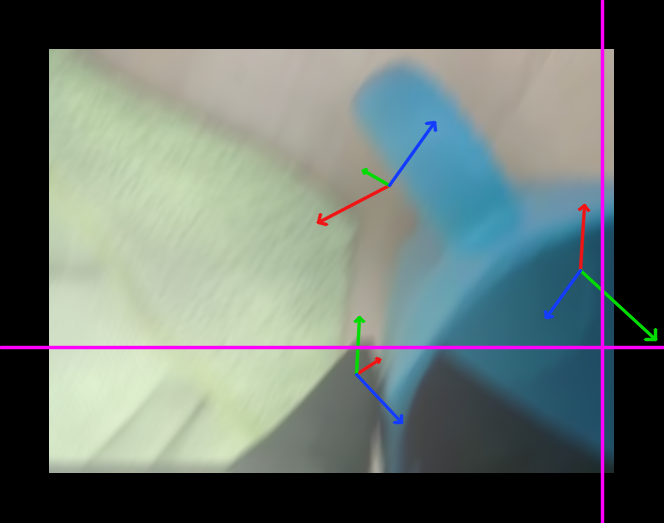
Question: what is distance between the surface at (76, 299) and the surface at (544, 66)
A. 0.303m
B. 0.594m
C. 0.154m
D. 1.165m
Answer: C.

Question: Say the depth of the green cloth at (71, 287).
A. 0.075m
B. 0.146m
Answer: B.

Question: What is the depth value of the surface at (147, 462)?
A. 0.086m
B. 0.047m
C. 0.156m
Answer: C.

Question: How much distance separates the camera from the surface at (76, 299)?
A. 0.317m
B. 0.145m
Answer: B.

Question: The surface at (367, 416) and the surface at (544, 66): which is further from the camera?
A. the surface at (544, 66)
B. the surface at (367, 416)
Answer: A.

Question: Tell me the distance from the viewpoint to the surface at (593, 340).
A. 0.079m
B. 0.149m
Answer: B.

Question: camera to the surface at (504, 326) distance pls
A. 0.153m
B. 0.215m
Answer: A.

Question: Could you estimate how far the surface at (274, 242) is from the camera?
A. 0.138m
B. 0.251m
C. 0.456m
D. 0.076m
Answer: A.

